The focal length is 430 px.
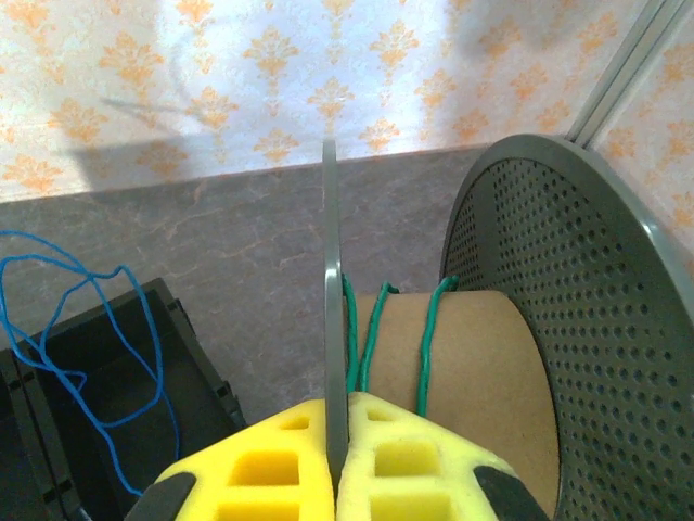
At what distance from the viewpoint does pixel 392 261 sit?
1.665 feet

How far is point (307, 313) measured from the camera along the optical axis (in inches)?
17.97

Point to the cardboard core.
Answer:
(482,370)

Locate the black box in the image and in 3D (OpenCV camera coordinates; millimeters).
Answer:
[76, 434], at (-205, 134, 326)

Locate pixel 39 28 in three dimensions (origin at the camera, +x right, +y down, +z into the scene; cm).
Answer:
(-27.5, -21.2, 38.5)

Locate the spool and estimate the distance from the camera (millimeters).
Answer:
(564, 292), 114 millimeters

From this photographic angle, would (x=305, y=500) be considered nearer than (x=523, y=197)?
Yes

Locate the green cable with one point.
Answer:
[426,347]

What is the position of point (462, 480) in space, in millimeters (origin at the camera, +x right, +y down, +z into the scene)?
(17, 32, 61)

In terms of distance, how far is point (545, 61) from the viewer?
0.570m

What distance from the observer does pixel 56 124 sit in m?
0.456

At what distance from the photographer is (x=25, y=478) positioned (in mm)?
342

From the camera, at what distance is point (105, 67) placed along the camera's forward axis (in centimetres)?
42.7

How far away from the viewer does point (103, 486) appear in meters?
0.324

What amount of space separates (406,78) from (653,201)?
1.320 feet

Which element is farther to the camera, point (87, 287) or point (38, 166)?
point (38, 166)

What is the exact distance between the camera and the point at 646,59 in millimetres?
569

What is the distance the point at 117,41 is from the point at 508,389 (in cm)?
46.4

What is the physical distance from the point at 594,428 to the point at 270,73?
47.5 centimetres

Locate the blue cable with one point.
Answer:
(136, 347)

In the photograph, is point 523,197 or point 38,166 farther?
point 38,166

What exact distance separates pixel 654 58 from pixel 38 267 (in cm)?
80.6
